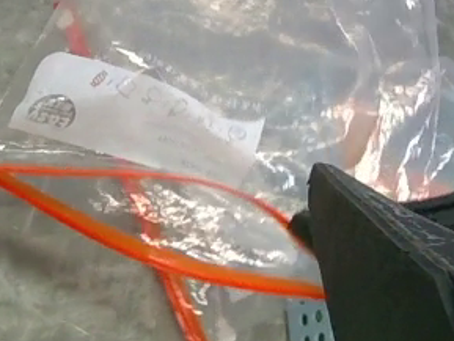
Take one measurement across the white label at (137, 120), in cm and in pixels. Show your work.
Physical size ≈ 4.9 cm
Edge pixels: (127, 158), (150, 77)
Apparent size = √((150 - 127)² + (158 - 77)²) = 84 px
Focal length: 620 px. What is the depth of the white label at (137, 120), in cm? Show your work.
Depth = focal length · physical size / apparent size = 620 · 4.9 / 84 = 36.2 cm
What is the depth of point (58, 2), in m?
0.48
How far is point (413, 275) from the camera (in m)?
0.09
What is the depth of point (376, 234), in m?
0.10
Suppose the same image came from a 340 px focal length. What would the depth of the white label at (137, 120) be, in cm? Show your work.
Depth = focal length · physical size / apparent size = 340 · 4.9 / 84 = 19.8 cm
